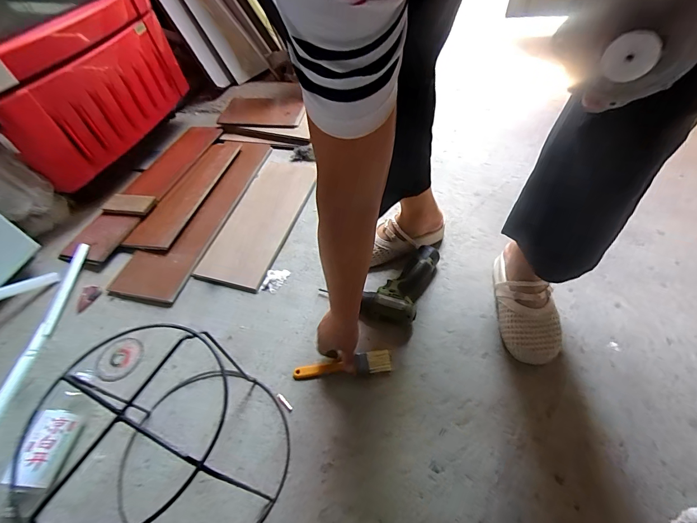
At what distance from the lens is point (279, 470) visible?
539 millimetres

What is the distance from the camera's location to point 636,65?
22.1 cm

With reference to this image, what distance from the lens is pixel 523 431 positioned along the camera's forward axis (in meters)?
0.55

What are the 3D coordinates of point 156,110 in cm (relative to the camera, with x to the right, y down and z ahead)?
(-59.5, -46.8, 104.9)

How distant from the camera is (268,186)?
987 mm

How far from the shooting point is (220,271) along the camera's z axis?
794 mm

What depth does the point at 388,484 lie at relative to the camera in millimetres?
526

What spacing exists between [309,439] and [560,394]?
1.417 feet

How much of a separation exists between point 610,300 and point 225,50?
143.4 cm

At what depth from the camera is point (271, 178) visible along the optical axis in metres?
1.01

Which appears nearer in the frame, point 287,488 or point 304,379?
point 287,488

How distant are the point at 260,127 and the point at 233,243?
1.640ft

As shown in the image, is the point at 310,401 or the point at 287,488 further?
the point at 310,401

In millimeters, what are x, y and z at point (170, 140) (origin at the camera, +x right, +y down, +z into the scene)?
(-595, -403, 1129)

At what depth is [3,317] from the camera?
0.72 metres

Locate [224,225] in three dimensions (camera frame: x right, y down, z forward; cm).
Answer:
(-32.3, -9.4, 88.0)

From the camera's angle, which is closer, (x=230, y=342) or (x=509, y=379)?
(x=509, y=379)

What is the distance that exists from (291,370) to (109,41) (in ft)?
3.17

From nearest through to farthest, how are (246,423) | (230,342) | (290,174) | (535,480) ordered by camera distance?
(535,480) < (246,423) < (230,342) < (290,174)

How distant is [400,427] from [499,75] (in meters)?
1.57

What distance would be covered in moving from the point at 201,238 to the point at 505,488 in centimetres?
80.1

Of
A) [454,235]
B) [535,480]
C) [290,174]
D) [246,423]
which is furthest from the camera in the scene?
[290,174]

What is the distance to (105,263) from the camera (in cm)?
80.6
